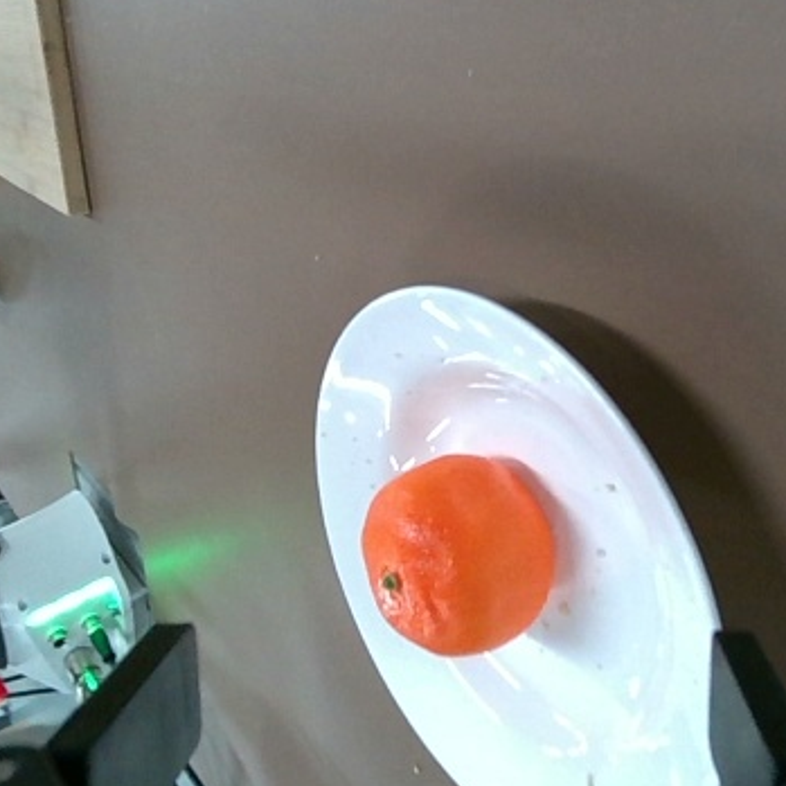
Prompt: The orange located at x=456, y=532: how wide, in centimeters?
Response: 7.0 centimeters

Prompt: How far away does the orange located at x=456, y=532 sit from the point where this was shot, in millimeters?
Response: 302 millimeters

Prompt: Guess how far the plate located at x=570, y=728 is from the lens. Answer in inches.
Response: 13.5 inches

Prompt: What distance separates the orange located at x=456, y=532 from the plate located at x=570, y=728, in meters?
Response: 0.104 meters

